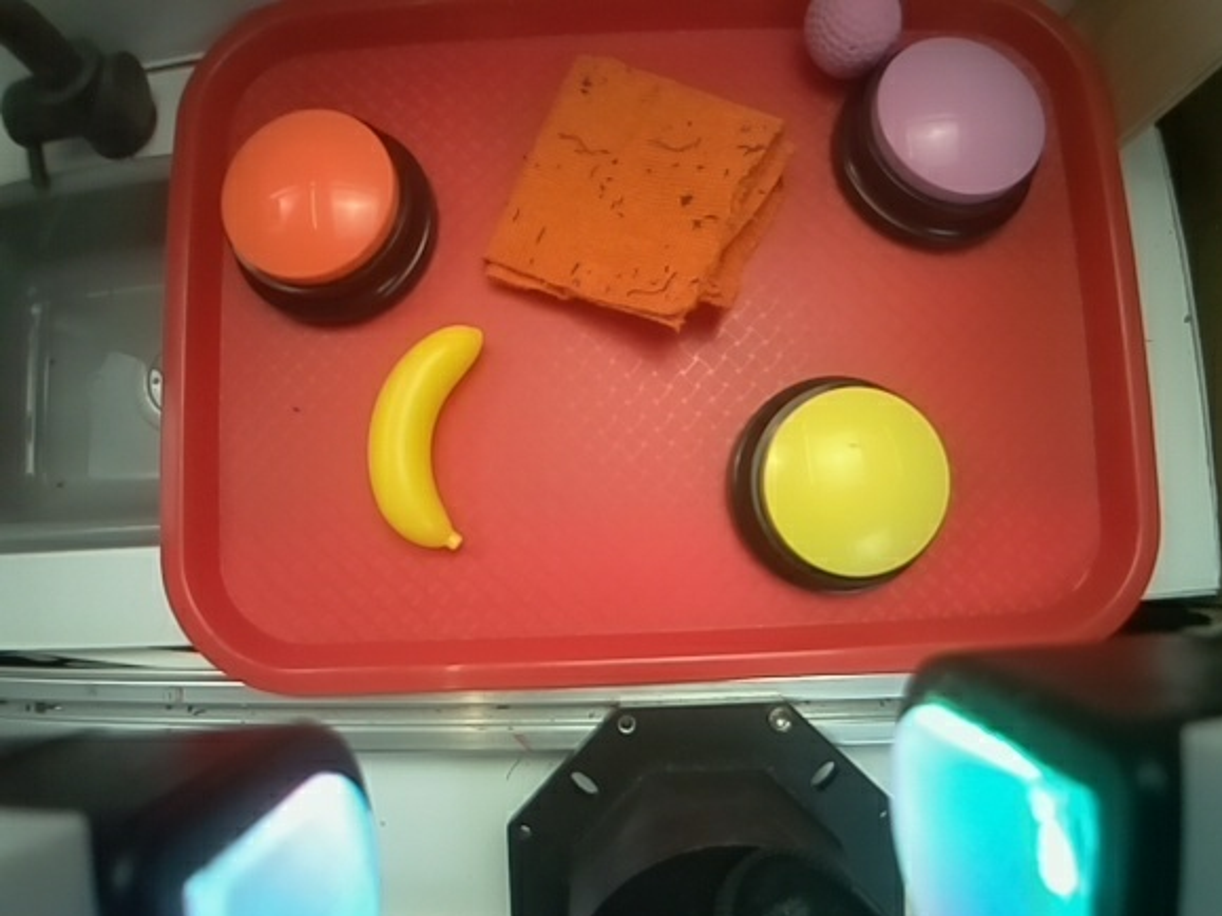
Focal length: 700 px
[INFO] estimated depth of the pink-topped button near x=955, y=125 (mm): 266
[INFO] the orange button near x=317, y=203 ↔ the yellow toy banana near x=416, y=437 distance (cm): 10.0
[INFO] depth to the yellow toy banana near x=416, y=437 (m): 0.271
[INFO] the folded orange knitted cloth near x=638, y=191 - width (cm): 10.1
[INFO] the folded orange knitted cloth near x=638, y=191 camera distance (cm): 27.2
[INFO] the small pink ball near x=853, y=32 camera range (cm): 26.7
